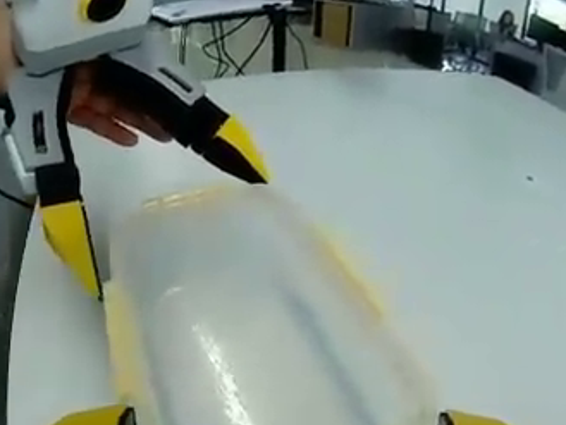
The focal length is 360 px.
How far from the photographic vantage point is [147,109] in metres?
0.212

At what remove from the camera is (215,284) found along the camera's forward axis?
0.701ft

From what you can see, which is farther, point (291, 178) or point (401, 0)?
point (401, 0)

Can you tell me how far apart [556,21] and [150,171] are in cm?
543.6

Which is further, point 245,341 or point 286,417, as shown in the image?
point 245,341

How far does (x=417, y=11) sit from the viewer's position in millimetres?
4392

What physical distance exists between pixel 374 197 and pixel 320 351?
200mm

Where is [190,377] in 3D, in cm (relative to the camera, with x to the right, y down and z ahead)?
(-4.8, 8.5, 17.0)

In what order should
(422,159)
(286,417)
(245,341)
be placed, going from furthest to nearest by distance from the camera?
(422,159) → (245,341) → (286,417)

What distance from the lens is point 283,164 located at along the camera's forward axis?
1.298 ft

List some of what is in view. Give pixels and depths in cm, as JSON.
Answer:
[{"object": "container", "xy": [252, 365], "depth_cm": 18.0}]

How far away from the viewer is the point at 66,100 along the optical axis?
17.8 cm

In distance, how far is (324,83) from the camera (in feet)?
2.181

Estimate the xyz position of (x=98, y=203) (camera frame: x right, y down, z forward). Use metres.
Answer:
(-0.182, -0.011, 0.328)

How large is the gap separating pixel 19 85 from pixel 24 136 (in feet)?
0.113

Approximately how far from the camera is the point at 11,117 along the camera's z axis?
15.7 cm

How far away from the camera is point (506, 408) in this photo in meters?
0.171

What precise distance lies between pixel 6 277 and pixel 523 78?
4182 millimetres
